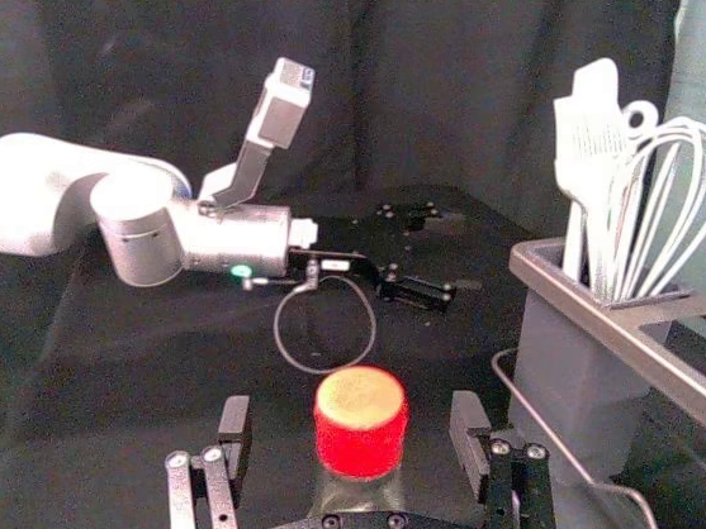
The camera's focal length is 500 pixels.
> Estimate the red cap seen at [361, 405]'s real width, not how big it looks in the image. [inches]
1 inch.
